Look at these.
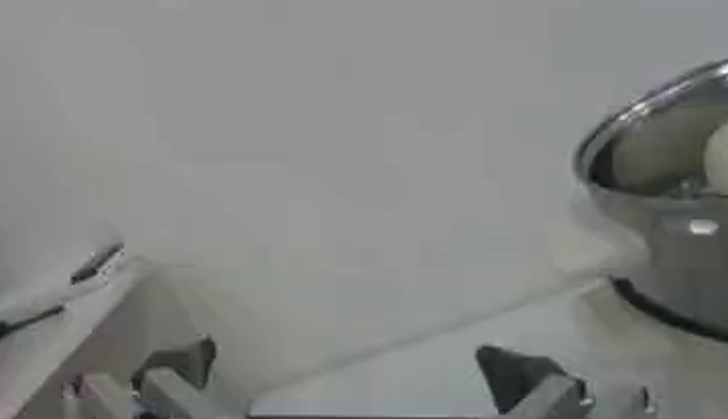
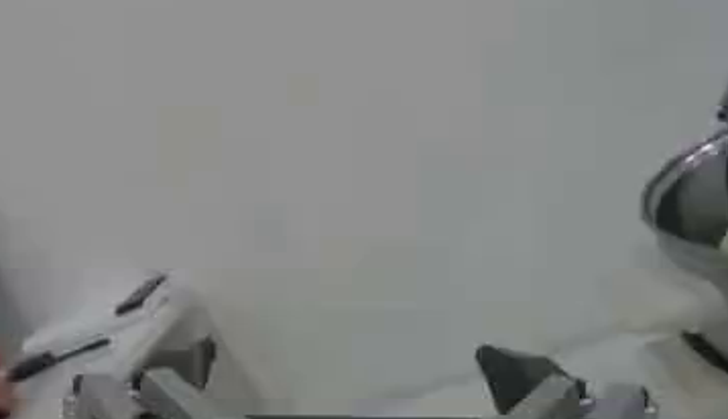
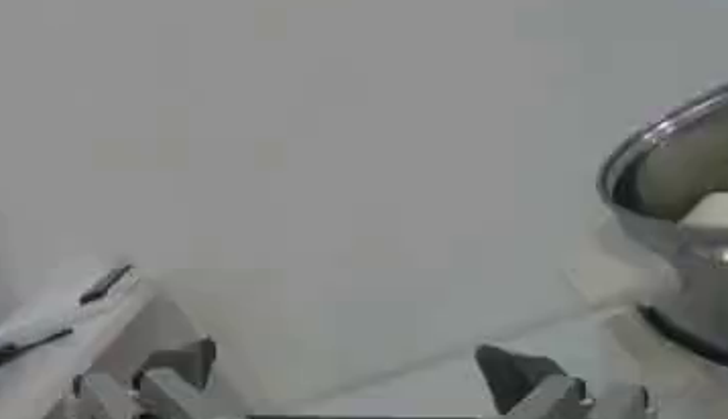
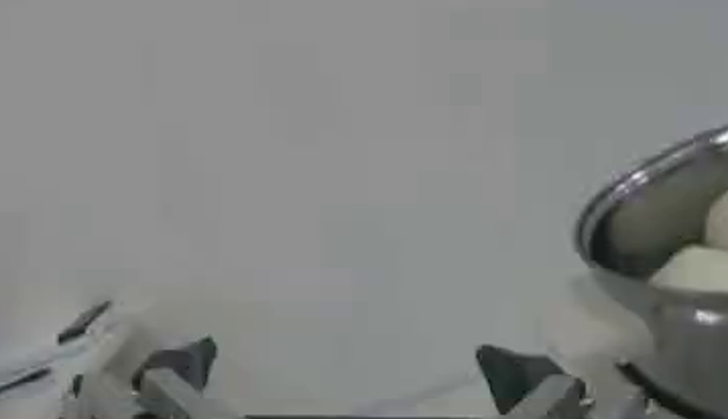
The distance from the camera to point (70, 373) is 632 millimeters.
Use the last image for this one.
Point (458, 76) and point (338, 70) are 120 millimeters apart.
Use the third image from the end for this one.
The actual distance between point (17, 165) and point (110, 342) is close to 265 millimeters.
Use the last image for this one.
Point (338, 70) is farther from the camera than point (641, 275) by 221 millimeters.
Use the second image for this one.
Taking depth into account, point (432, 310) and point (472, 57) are 275 millimeters apart.
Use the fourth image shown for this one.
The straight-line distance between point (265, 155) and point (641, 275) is 392 millimeters.
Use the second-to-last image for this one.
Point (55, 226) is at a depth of 761 millimeters.
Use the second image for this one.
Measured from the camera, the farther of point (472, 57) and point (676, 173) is point (472, 57).
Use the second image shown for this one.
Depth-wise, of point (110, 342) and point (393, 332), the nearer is point (110, 342).
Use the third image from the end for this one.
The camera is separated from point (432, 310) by 752 millimeters.
